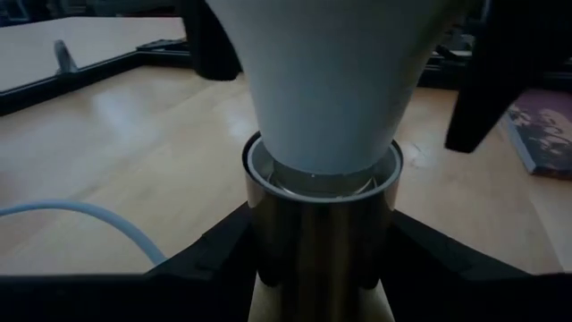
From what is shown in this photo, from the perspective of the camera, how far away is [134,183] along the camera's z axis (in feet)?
0.67

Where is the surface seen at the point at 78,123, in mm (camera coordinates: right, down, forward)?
(-220, -42, 300)

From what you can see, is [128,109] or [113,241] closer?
[113,241]

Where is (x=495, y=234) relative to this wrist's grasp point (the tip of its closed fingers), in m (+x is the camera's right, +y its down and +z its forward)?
(0.096, 0.017, 0.037)

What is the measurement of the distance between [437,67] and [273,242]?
0.31 meters

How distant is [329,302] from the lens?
84mm

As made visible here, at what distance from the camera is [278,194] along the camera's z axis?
0.218 ft

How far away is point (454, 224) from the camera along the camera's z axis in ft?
0.51

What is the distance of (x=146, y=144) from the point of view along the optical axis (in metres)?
0.25

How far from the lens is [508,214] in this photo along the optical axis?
15.8 cm

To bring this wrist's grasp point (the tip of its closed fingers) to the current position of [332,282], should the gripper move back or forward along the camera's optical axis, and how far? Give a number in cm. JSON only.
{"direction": "back", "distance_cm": 3.1}

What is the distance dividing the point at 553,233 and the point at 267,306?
150 mm

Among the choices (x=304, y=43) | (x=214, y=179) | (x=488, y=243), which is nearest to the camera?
(x=304, y=43)

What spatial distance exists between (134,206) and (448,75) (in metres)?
0.32

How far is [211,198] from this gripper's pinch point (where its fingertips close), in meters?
0.10

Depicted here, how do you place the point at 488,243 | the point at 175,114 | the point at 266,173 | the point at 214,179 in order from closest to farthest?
the point at 266,173 → the point at 488,243 → the point at 214,179 → the point at 175,114

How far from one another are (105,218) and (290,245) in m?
0.15

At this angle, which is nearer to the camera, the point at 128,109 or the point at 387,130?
the point at 387,130

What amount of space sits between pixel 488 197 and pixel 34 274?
0.823 feet

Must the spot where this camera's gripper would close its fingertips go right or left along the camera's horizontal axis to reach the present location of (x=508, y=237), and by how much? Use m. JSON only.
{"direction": "right", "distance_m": 0.102}

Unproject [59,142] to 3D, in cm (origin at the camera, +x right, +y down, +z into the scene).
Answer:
(-21.4, -2.0, 26.7)

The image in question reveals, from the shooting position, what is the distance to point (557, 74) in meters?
0.27

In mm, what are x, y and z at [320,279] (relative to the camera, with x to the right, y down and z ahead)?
(9, 31, 78)

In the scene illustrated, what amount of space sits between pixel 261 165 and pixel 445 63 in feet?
1.01

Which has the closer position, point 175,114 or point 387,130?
point 387,130

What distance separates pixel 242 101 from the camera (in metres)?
0.32

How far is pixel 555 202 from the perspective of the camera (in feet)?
0.53
